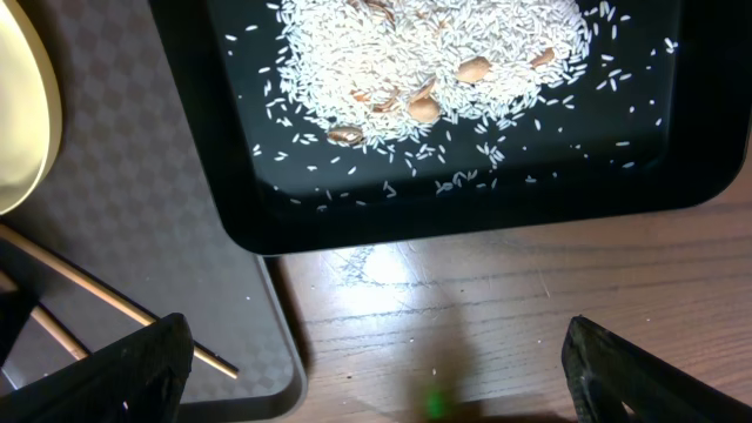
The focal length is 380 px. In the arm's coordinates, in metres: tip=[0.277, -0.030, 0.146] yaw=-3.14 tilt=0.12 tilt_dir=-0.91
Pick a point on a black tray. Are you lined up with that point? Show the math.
Black tray: at (685, 153)
Going straight down, the gripper lands at: (391, 184)
Gap right in the picture ~ 0.162 m
Gap up in the picture ~ 0.026 m
Picture right, in the arm's axes = (cos(yaw), sin(yaw)) = (cos(-3.14), sin(-3.14)) = (-1.000, -0.002)
Picture up, in the arm's axes = (-sin(yaw), cos(yaw)) = (0.002, -1.000)
Move = gap right * picture right + gap up * picture up = 0.162 * (-1.000, -0.002) + 0.026 * (0.002, -1.000) = (-0.162, -0.026) m
Target = tip + move = (0.277, -0.030) + (-0.162, -0.026) = (0.115, -0.056) m
Length of the move = sqrt((-0.162)**2 + (-0.026)**2) = 0.164 m
Lined up (within 0.02 m)? 0.164 >= 0.02, so no
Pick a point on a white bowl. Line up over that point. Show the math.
White bowl: at (29, 94)
Going straight down, the gripper lands at: (391, 184)
Gap right in the picture ~ -0.232 m
Gap up in the picture ~ 0.052 m
Picture right, in the arm's axes = (cos(yaw), sin(yaw)) = (cos(-3.14), sin(-3.14)) = (-1.000, -0.002)
Picture up, in the arm's axes = (-sin(yaw), cos(yaw)) = (0.002, -1.000)
Move = gap right * picture right + gap up * picture up = -0.232 * (-1.000, -0.002) + 0.052 * (0.002, -1.000) = (0.232, -0.052) m
Target = tip + move = (0.277, -0.030) + (0.232, -0.052) = (0.509, -0.082) m
Length of the move = sqrt(0.232**2 + (-0.052)**2) = 0.238 m
Lined up before moving (within 0.02 m)? 0.238 >= 0.02, so no
